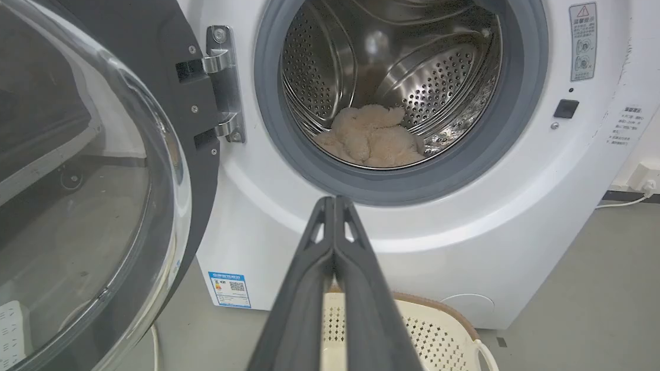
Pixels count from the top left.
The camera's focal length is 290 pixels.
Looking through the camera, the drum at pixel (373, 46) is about 65.9 cm away.
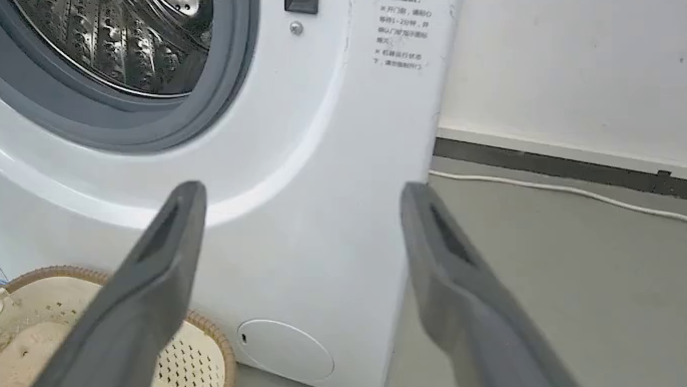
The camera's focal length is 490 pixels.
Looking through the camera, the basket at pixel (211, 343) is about 49.5 cm away.
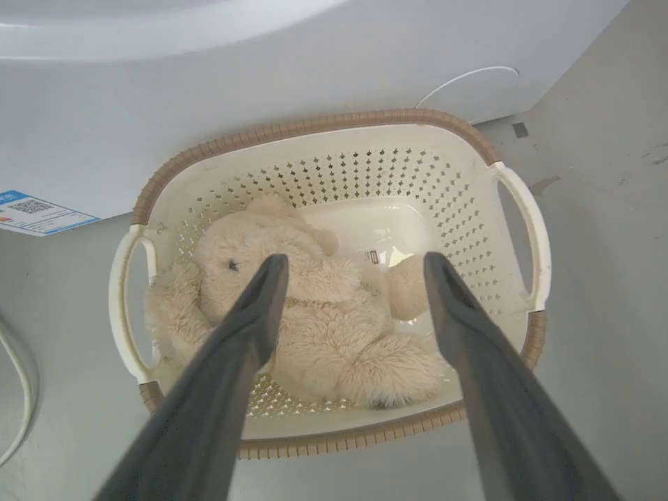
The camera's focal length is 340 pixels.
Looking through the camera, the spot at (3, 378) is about 41.5 cm away.
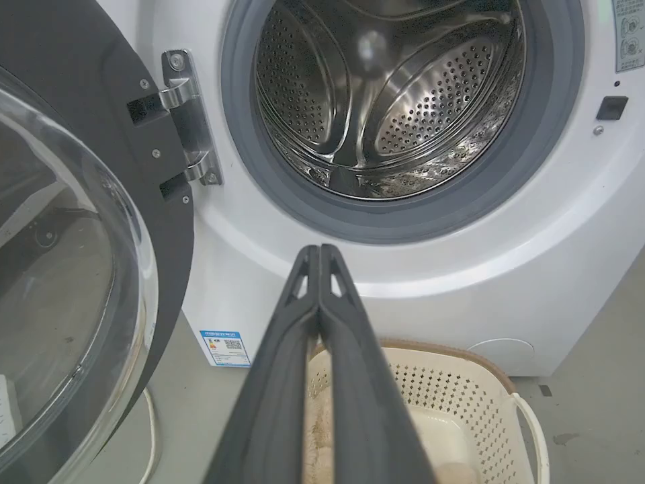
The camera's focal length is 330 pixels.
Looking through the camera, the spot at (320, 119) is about 41.8 cm away.
